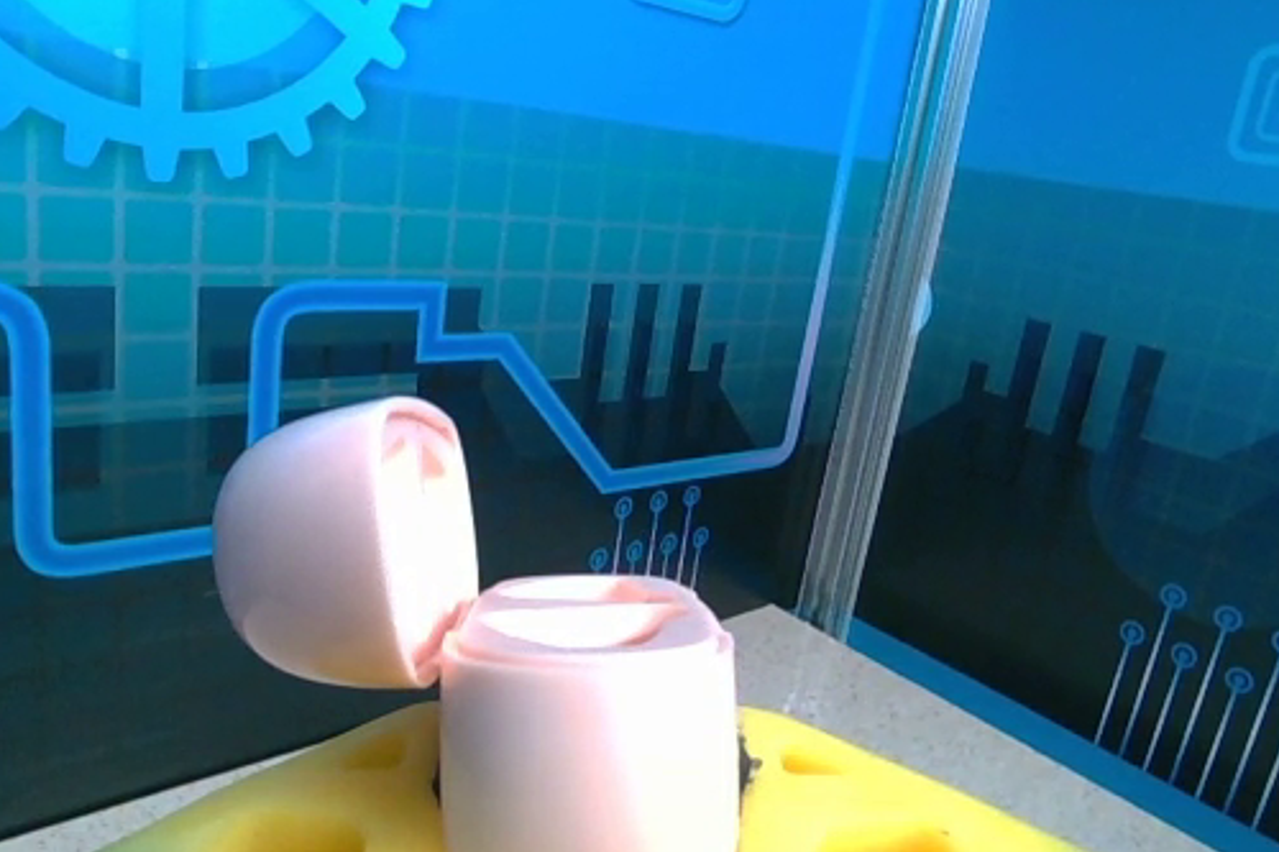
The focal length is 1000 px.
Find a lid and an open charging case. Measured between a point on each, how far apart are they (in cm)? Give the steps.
Lid: pixel (341, 541), depth ≈ 7.4 cm
Open charging case: pixel (587, 791), depth ≈ 6.3 cm
Gap in the image plane ≈ 2.3 cm
Depth gap = 7.4 − 6.3 = 1.1 cm
Total distance = √(gap in the image plane² + depth gap²) = √(2.3² + 1.1²) = 2.5 cm
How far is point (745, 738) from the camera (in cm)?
8.2
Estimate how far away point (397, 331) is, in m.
0.59
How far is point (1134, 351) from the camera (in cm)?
73.0
